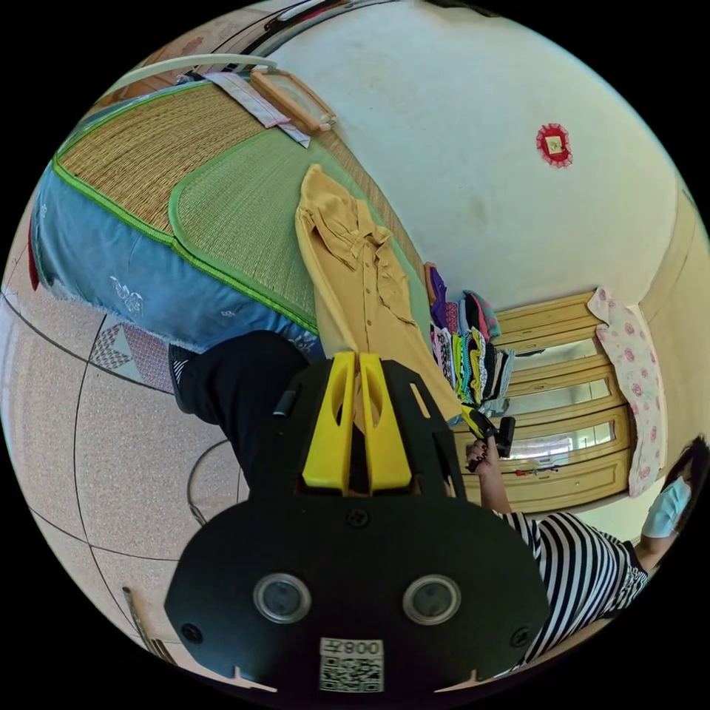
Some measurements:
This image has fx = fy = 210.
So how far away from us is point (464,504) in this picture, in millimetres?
around 48 millimetres
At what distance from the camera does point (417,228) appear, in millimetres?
around 1346 millimetres
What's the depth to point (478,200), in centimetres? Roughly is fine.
around 104 centimetres
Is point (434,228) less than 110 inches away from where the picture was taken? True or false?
true
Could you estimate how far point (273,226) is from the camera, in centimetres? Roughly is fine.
around 39 centimetres
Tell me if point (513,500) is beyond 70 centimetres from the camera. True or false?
true
